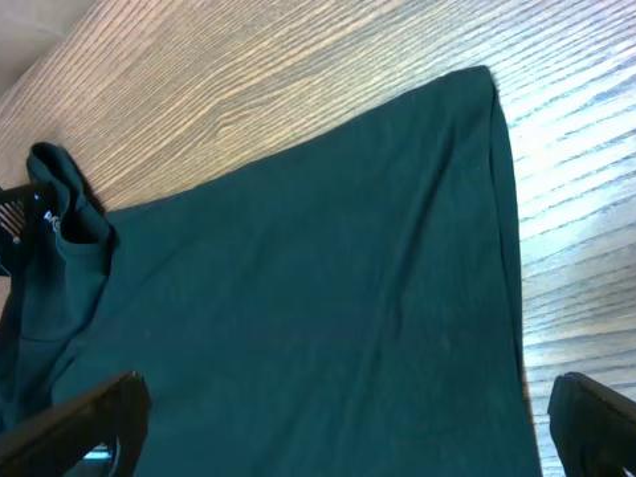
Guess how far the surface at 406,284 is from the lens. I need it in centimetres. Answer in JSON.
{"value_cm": 26.1}
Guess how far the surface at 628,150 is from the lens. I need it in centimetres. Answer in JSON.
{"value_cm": 19.8}
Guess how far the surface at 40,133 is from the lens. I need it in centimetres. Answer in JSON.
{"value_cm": 45.8}
